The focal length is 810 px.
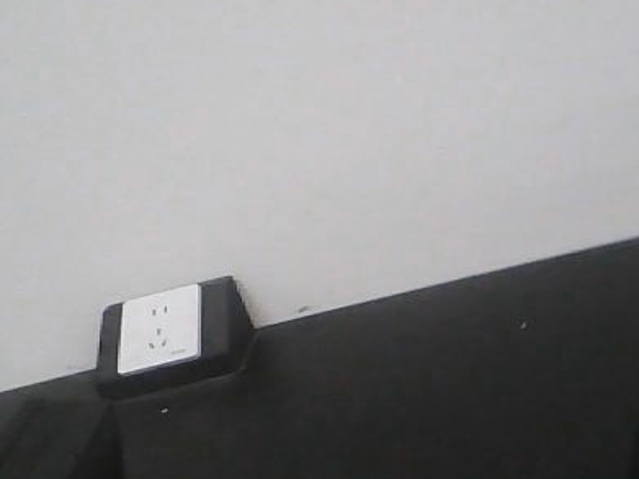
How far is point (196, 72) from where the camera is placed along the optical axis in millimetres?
773

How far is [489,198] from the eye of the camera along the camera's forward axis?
77.7 centimetres

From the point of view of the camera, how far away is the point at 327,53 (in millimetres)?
749

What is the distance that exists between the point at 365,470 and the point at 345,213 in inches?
11.67

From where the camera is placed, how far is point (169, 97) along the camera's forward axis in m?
0.784

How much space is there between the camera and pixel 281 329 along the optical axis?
0.838 meters

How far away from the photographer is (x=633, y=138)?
73.6 cm

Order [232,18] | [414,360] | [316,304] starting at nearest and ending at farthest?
1. [414,360]
2. [232,18]
3. [316,304]

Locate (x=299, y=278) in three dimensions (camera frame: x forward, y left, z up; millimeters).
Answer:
(836, 20, -41)

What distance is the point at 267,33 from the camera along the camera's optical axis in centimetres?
75.0

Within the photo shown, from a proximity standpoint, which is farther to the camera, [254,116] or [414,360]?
[254,116]

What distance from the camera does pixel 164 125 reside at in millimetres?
795

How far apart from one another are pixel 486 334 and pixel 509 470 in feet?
0.605

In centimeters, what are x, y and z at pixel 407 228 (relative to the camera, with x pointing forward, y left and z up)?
(80.0, -8.8, 1.1)

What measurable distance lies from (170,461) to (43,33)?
41.2 centimetres

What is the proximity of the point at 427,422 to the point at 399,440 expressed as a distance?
2.6 centimetres

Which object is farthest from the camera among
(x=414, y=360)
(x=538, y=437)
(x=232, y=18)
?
(x=232, y=18)

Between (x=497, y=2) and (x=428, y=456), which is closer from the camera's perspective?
(x=428, y=456)

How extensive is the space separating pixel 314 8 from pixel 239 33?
0.243 feet

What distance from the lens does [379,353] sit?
2.377 ft

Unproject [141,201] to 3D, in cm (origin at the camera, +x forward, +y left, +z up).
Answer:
(82.7, 17.8, 3.8)

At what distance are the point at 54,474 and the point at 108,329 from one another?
30.19 inches

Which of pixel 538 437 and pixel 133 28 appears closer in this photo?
pixel 538 437
